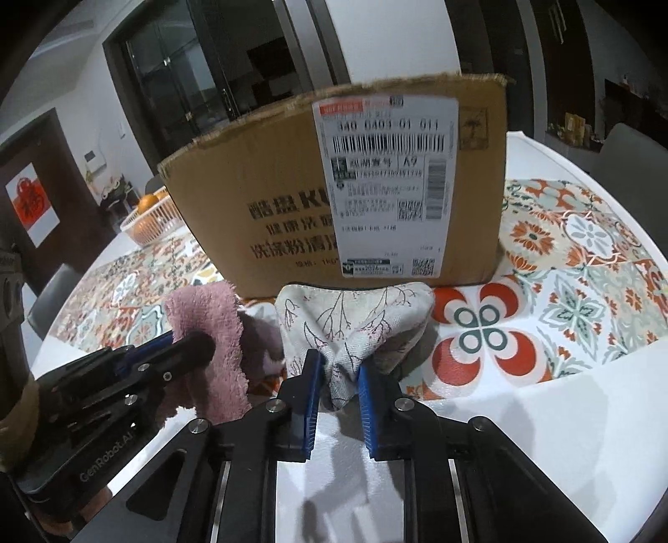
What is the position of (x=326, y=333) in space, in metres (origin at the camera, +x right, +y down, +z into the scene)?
(-0.006, 0.024, 0.131)

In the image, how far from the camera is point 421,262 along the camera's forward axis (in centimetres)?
17.4

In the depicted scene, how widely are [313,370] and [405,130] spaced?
0.398ft

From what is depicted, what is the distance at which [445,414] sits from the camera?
12.9 centimetres

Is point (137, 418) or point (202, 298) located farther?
point (202, 298)

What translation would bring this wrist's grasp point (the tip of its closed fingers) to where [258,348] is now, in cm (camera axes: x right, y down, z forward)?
(-5.9, 0.8, 4.9)

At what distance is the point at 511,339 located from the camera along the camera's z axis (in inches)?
5.78

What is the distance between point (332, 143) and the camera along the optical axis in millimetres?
122

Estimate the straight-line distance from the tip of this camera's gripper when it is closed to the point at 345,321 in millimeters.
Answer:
20

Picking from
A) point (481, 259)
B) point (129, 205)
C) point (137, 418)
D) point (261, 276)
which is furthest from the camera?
point (129, 205)

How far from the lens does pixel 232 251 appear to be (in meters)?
0.192

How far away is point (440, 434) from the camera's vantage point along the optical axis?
0.061 metres

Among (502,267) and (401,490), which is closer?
(401,490)

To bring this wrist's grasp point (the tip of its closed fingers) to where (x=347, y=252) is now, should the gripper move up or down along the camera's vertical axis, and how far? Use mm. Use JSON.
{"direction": "up", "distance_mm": 61}

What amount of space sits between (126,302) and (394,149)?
45.2 centimetres

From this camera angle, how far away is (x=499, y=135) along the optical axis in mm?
100

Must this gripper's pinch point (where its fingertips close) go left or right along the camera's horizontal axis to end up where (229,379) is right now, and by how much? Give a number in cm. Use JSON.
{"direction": "left", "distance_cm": 6.2}

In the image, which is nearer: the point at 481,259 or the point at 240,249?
the point at 481,259

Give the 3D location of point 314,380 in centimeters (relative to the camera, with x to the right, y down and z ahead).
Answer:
(-0.9, 3.4, 8.9)

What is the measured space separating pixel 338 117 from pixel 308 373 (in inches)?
4.75

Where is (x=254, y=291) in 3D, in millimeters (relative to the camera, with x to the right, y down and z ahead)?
(-77, 4, 228)

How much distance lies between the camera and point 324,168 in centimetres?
13.4

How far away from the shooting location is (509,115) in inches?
79.97

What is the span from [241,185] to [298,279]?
89 mm

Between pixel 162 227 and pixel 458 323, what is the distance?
585 millimetres

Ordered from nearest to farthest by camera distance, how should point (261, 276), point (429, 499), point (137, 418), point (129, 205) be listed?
point (429, 499)
point (137, 418)
point (261, 276)
point (129, 205)

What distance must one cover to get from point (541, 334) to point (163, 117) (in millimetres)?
2199
